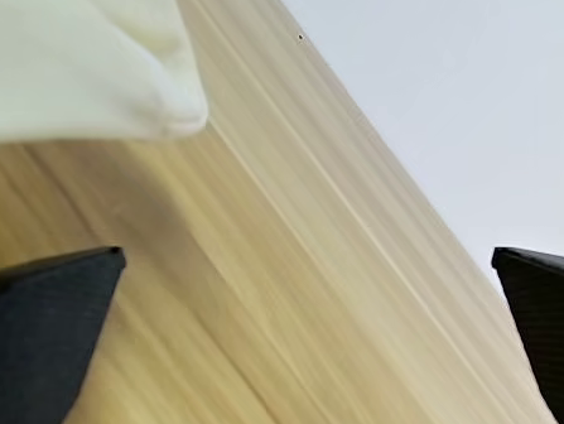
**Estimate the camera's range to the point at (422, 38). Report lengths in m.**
0.489

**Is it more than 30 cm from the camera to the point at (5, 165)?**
nope

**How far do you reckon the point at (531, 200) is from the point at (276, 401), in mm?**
507

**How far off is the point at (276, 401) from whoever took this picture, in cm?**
14.6

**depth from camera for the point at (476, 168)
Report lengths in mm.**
520

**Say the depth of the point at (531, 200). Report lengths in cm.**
51.8

